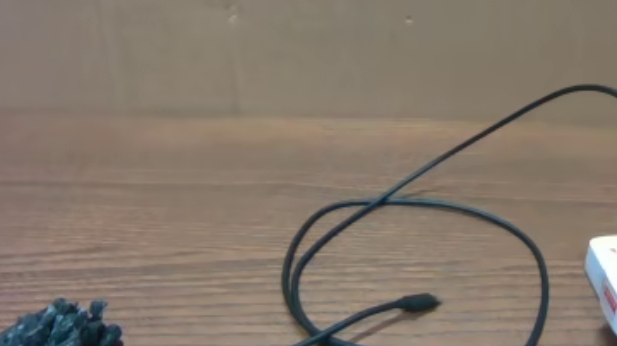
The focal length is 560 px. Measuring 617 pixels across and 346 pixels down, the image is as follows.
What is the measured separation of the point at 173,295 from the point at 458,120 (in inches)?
14.55

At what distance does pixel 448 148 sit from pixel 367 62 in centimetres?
13.4

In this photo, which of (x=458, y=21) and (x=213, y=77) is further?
(x=213, y=77)

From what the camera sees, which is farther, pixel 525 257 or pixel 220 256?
pixel 220 256

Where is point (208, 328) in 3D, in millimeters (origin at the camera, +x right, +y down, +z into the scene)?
(-61, 96, 365)

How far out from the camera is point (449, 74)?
0.598m

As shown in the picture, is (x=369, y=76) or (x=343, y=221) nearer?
(x=343, y=221)

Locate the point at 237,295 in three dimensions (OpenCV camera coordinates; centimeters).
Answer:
(-4.6, 8.2, 39.0)

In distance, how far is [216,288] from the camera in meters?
0.396

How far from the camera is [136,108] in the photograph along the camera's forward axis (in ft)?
2.243

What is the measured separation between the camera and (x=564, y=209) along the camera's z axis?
17.71 inches

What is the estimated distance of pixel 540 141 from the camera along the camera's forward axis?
1.849 ft

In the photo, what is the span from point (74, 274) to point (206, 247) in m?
0.092

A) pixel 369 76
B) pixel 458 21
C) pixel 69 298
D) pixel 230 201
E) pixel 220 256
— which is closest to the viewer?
pixel 69 298

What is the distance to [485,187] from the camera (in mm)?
488

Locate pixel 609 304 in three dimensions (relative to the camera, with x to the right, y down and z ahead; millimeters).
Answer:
(173, 76, 309)

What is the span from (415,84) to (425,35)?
5.8 centimetres

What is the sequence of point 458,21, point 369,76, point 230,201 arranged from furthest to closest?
point 369,76
point 458,21
point 230,201

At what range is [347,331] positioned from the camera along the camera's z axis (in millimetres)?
353

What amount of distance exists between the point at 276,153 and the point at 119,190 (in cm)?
15.0

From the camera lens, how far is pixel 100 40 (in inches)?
25.59

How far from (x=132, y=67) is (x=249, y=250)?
0.331 metres

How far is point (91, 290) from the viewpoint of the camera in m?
0.405
